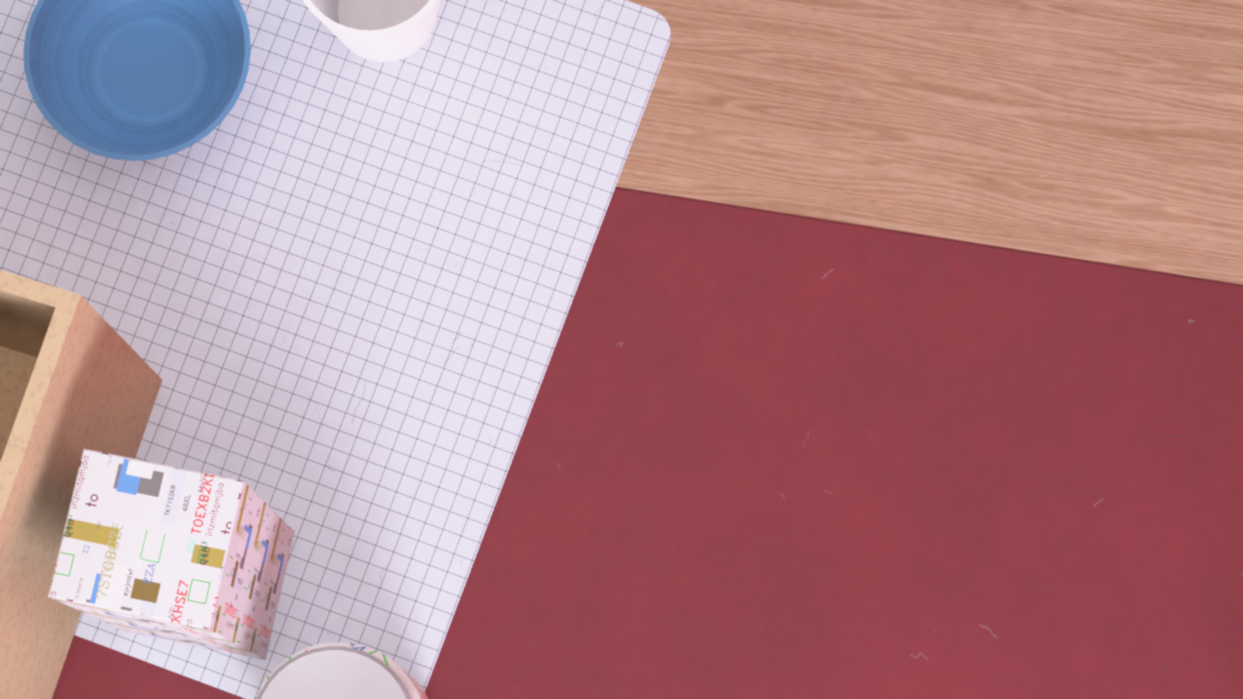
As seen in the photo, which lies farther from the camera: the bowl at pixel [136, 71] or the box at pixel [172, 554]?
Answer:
The bowl.
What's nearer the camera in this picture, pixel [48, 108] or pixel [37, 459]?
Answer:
Pixel [37, 459].
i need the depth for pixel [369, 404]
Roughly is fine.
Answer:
141 cm.
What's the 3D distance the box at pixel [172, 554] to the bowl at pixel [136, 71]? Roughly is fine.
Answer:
34 cm.
